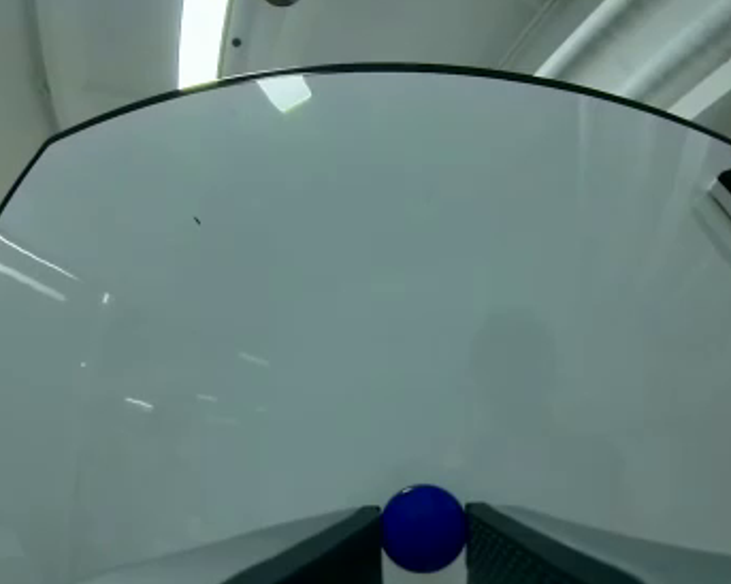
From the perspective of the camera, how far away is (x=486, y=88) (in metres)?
0.340

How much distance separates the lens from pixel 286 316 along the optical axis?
0.206m

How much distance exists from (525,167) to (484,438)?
237 millimetres

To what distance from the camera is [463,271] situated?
213 millimetres

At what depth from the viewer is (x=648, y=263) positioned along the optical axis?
0.680ft

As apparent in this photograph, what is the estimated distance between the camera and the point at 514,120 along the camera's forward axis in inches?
11.98

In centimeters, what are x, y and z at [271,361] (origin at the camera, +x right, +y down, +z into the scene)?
(-5.8, 4.1, 19.2)

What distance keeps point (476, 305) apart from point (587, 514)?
0.145 m

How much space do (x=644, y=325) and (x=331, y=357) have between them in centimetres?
22.2

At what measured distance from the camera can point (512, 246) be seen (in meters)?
0.221

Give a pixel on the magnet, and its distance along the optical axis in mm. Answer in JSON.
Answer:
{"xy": [425, 529], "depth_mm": 87}

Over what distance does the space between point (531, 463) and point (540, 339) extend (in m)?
0.078

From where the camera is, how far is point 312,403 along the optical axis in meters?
0.177

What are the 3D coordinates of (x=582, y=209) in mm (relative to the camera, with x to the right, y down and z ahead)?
(182, -76, 237)

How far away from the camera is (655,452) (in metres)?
0.137

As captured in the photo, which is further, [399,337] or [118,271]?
[118,271]

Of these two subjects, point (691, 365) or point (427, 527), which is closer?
point (427, 527)
